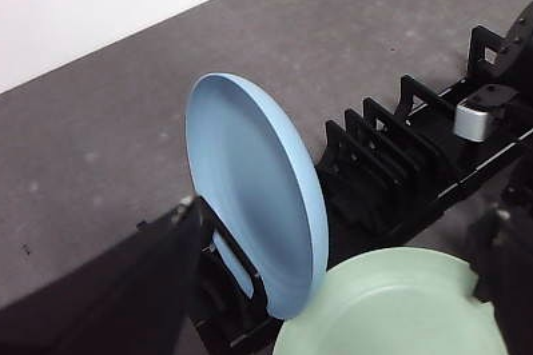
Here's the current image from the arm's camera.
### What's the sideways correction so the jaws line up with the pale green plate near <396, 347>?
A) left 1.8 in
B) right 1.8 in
B

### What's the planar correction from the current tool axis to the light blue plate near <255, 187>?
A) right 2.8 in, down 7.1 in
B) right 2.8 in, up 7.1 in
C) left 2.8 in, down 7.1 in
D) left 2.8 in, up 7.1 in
C

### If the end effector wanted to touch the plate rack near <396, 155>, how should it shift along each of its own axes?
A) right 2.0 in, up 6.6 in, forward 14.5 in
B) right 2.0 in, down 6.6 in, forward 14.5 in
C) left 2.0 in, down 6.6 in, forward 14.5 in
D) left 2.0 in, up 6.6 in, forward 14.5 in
B

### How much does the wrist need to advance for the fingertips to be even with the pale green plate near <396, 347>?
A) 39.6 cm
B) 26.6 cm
B

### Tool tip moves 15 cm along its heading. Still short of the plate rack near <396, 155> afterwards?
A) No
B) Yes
B

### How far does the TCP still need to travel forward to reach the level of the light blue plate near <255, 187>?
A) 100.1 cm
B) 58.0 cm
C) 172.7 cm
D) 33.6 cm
D

